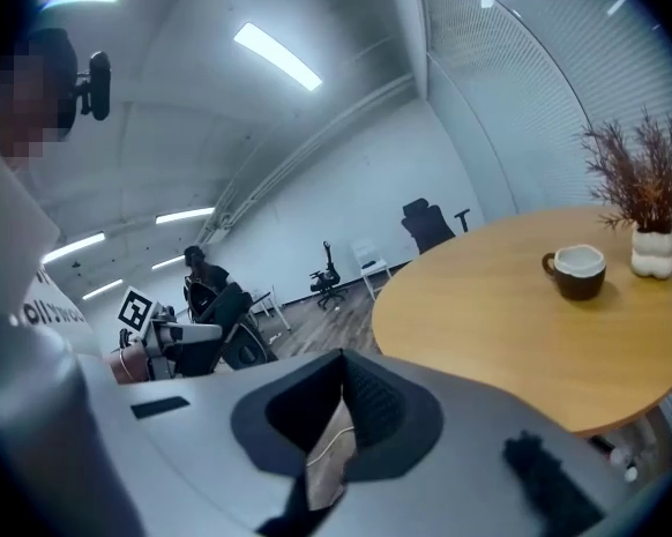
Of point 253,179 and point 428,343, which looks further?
point 253,179

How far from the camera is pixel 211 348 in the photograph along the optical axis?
23.5cm

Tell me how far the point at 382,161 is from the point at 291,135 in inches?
76.15

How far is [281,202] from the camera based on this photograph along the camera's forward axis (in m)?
3.849

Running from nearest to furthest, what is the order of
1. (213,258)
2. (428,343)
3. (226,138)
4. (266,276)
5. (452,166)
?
(428,343) → (452,166) → (226,138) → (266,276) → (213,258)

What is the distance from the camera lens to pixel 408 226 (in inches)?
78.27

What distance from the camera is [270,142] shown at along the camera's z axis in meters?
2.936

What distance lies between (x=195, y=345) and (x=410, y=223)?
2216 millimetres

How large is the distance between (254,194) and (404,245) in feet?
10.817

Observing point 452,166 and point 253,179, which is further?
point 253,179

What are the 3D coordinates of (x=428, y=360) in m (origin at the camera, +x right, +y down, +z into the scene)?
(0.163, 0.166, 0.267)

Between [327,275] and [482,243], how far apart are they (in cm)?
263.5

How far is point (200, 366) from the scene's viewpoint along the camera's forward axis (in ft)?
0.725

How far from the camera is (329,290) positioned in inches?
134.24

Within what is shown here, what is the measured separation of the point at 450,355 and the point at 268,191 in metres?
4.588

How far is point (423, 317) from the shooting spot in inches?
15.52

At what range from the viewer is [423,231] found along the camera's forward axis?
189.4 centimetres

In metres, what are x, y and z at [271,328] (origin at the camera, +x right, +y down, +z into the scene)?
(-1.340, 1.253, 3.460)

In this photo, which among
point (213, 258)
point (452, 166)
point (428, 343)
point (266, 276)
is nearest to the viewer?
point (428, 343)

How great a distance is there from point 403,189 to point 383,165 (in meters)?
0.556

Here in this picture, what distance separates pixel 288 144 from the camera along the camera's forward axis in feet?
10.539

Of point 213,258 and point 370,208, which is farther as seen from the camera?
point 213,258

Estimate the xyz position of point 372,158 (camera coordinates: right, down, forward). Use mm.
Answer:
(629, -1947, 2733)
